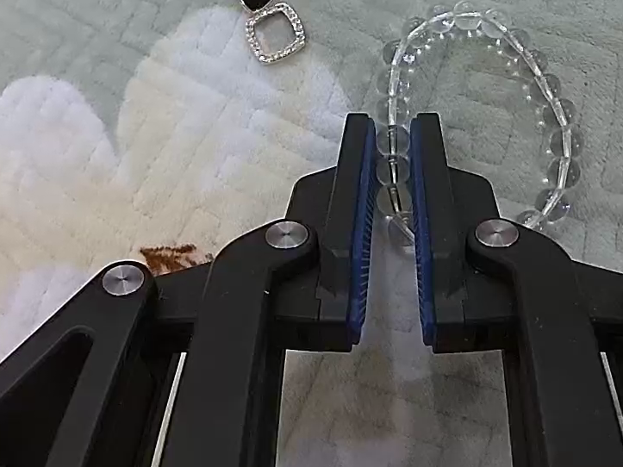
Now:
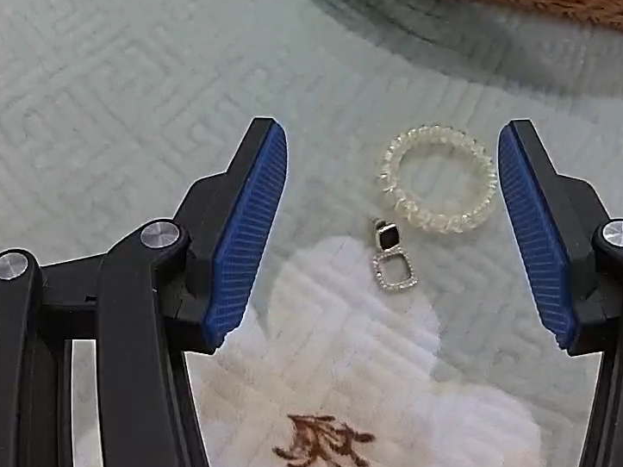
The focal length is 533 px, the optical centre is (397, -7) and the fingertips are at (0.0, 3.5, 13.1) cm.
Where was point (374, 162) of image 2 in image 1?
out of view
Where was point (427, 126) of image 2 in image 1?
out of view
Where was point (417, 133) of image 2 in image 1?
out of view
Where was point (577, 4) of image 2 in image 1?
out of view
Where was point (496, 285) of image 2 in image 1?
[425, 31]
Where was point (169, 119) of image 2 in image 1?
out of view
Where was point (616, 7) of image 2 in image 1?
out of view
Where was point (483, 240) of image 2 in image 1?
out of view
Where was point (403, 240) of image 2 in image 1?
out of view
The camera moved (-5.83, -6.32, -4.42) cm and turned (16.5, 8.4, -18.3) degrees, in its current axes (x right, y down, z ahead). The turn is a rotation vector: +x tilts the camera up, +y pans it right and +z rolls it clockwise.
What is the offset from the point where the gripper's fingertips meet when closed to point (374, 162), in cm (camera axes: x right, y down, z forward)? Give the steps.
Match in image 1: out of view, so can't triangulate
Depth ~ 20.4 cm
Right of the camera ~ -0.9 cm
Down from the camera ~ 6.7 cm
Offset = (right, down, depth) - fingertips = (-0.9, 6.7, 20.4) - (0.0, 3.5, 13.1) = (-0.9, 3.2, 7.3) cm
Between the fingers? no
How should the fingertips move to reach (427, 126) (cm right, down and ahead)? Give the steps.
Match in image 1: out of view, so can't triangulate
Depth ~ 21.8 cm
Right of the camera ~ 1.3 cm
Down from the camera ~ 5.6 cm
Offset = (right, down, depth) - fingertips = (1.3, 5.6, 21.8) - (0.0, 3.5, 13.1) = (1.3, 2.1, 8.7) cm
Between the fingers? no
